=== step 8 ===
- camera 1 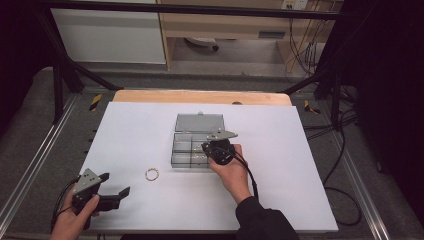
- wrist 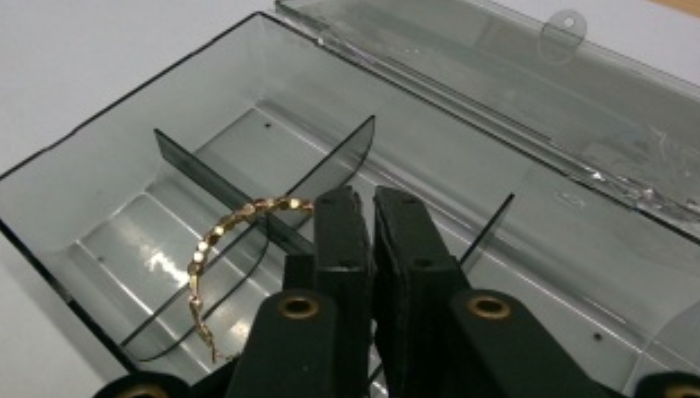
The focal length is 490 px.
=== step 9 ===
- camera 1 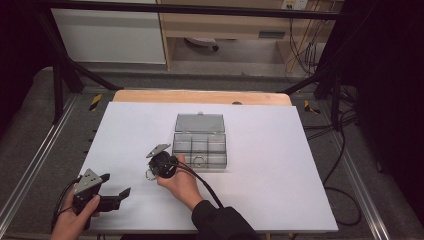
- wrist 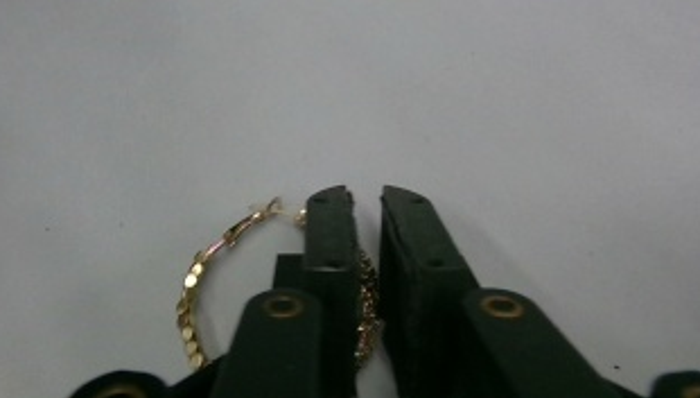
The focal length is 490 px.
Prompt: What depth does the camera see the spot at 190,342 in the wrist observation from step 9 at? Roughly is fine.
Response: 103 mm

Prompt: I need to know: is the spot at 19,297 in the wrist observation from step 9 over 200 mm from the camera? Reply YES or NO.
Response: NO

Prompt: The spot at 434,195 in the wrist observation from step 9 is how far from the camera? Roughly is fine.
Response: 121 mm

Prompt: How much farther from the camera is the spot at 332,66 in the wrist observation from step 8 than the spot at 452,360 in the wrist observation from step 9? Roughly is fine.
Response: 116 mm

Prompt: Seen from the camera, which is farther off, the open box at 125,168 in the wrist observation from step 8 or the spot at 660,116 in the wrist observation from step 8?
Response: the spot at 660,116 in the wrist observation from step 8

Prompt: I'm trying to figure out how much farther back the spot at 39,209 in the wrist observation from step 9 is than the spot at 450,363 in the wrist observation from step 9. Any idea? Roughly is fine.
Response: 44 mm

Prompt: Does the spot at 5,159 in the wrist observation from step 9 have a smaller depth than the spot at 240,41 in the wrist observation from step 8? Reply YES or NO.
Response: YES

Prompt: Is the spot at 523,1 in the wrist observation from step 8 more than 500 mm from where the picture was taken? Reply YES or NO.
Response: NO

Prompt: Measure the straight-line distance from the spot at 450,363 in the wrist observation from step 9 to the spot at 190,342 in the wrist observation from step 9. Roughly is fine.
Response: 57 mm

